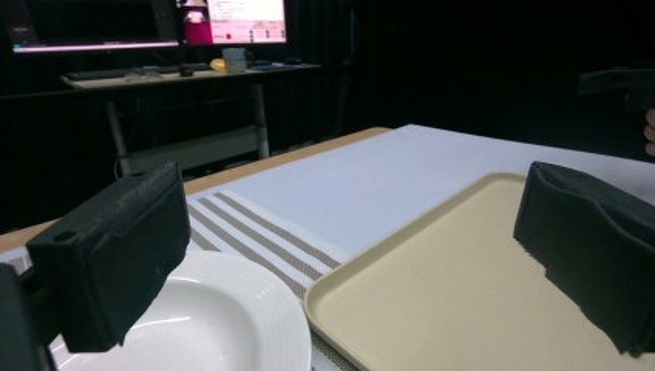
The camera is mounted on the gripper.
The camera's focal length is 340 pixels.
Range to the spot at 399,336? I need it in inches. It's roughly 9.0 inches from the lens.
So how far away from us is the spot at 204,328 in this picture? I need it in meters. I'd estimate 0.227 meters.
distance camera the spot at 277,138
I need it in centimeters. Approximately 266.4 centimeters.
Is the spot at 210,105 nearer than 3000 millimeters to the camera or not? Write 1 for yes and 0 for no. 1
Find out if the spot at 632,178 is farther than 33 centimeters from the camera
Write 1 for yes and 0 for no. 1
